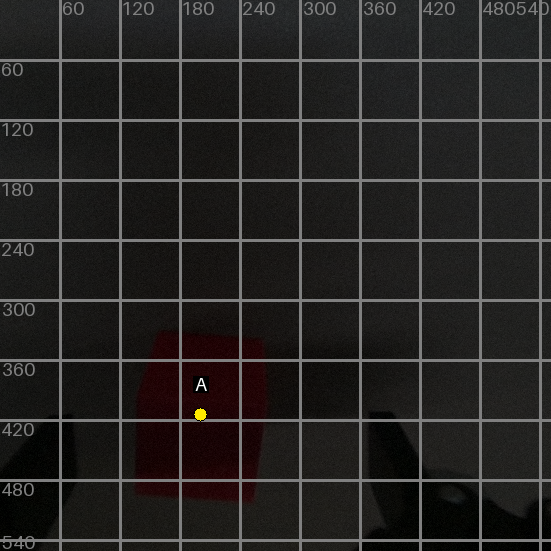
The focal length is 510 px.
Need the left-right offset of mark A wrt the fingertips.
4 mm left.
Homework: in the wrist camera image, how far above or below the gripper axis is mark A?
15 mm up.
